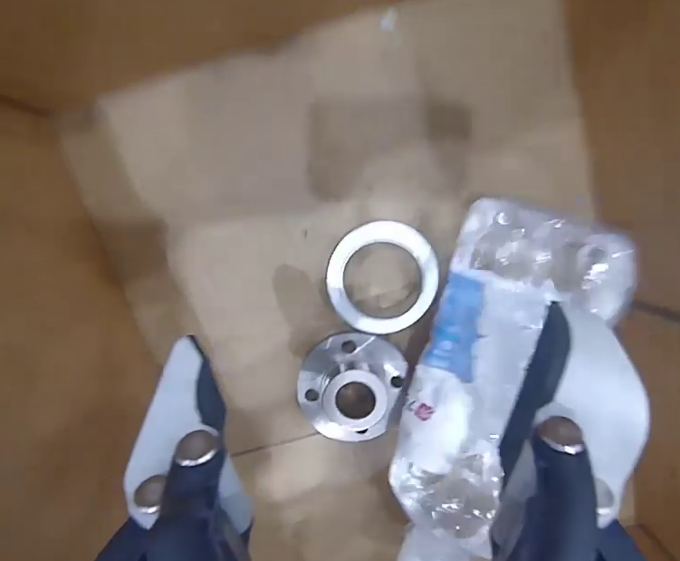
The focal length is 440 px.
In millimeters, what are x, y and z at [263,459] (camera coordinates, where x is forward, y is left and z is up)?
(227, 40, -95)

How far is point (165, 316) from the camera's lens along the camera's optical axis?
0.213 metres

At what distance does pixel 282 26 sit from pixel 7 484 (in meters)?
0.176

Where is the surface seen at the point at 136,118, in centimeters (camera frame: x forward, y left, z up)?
(20.0, 8.8, 6.8)

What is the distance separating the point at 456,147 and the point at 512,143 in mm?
27

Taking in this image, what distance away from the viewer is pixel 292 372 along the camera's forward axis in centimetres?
21.8

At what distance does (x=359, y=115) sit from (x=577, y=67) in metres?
0.097

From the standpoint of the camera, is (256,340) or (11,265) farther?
(256,340)

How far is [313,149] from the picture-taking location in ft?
0.668

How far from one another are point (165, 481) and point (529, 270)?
0.128 metres

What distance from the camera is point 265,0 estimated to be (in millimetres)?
154

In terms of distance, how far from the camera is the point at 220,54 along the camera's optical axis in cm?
18.7

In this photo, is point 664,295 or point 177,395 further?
point 664,295

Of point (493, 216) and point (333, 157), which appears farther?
point (333, 157)

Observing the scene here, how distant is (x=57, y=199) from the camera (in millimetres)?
186

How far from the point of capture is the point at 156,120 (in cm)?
20.2

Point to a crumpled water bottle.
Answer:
(474, 336)

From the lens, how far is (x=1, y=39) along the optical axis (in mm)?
132
